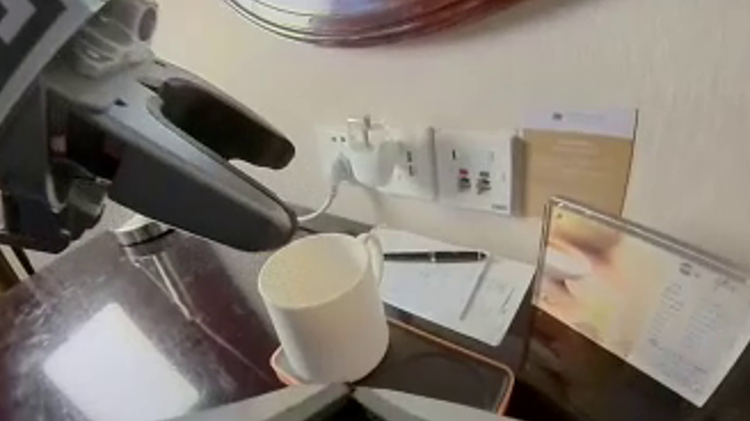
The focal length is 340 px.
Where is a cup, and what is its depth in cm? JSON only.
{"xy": [332, 268], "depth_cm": 24.5}
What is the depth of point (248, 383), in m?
0.29
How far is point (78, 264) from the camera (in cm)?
53.2
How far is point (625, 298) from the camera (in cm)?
21.5
